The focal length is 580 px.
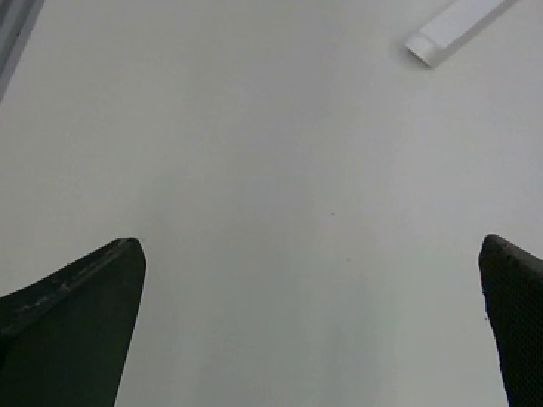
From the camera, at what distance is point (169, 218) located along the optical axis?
426 millimetres

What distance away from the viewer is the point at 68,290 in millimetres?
110

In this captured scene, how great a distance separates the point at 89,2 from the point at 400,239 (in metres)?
0.342

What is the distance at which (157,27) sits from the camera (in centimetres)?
50.5

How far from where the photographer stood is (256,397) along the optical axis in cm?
37.3

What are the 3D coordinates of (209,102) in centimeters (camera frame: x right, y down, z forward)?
(-5.0, -8.2, 47.1)

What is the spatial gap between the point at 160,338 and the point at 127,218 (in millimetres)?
91

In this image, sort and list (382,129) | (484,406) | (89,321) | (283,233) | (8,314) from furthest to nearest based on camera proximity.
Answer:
(382,129)
(283,233)
(484,406)
(89,321)
(8,314)

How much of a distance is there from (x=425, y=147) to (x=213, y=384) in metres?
0.241

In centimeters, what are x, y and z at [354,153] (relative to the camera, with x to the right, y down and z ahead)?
(6.6, -4.0, 45.3)

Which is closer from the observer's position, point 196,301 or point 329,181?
point 196,301

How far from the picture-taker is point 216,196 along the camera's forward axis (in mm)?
435

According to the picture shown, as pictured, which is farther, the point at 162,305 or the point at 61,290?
the point at 162,305

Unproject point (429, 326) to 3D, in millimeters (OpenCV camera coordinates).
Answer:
(109, 84, 395)

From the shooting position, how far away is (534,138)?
18.30 inches

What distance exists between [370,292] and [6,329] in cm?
33.5

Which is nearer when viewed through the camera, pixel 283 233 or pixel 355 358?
pixel 355 358

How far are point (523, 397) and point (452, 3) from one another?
485 mm

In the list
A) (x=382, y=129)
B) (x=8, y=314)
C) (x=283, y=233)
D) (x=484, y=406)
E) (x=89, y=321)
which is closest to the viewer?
(x=8, y=314)

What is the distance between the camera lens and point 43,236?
16.41 inches

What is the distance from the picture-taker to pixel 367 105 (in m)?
0.473

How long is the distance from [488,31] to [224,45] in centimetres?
24.2

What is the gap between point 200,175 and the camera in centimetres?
44.1
